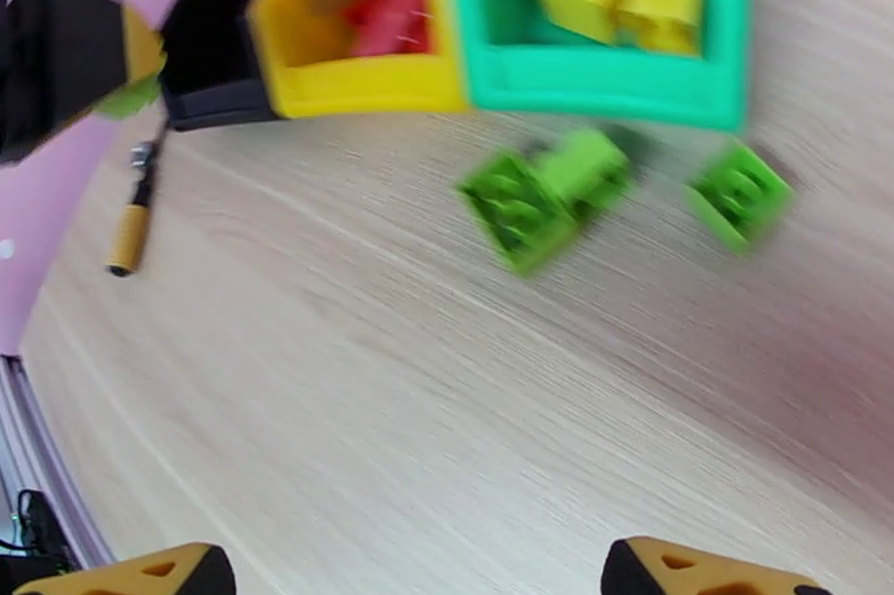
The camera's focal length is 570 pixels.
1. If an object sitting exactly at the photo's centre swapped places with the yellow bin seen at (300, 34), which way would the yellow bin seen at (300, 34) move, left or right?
right
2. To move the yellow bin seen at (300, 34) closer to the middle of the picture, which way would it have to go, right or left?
right
